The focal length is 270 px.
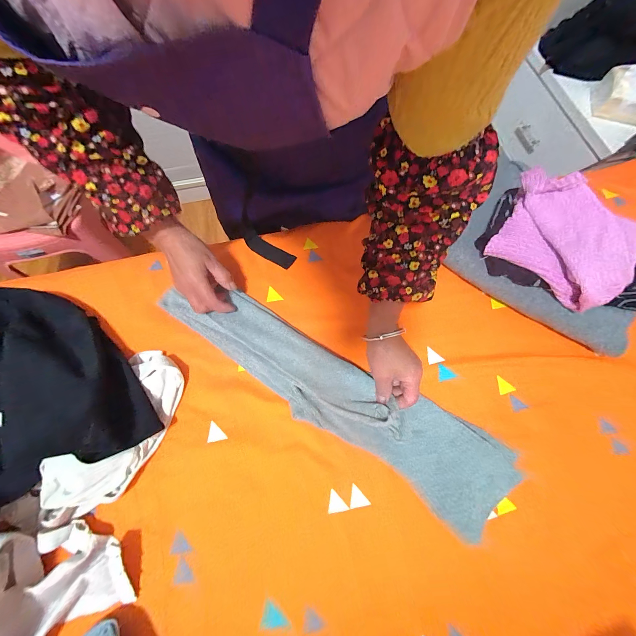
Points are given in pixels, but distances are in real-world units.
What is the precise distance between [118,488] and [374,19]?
490 mm

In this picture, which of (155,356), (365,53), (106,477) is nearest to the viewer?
(365,53)

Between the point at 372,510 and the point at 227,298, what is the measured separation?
36.2 centimetres

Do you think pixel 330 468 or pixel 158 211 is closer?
pixel 158 211

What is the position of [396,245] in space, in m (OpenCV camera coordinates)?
(0.085, -0.079, 0.293)

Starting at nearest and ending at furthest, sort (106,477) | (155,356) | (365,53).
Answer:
(365,53) < (106,477) < (155,356)

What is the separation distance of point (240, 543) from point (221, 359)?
0.769 feet

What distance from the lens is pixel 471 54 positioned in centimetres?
15.5

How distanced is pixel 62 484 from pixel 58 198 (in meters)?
0.731

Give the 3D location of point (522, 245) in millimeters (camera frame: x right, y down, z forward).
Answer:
(303, -107, 396)

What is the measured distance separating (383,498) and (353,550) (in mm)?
74

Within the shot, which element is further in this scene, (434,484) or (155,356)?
(155,356)

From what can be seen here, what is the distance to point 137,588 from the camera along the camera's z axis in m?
0.311

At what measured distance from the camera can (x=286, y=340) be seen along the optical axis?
1.261 feet

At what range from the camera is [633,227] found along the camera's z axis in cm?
39.7

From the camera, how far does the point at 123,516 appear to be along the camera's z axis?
0.341 metres

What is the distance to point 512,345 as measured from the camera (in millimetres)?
436

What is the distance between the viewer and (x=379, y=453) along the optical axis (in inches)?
14.14

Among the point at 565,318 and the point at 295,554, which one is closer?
the point at 295,554

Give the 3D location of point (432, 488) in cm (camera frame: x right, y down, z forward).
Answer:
(14.8, 22.0, 34.5)

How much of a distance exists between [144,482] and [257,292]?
0.303 m

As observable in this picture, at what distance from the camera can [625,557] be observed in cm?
35.2

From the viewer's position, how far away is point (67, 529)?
12.54 inches
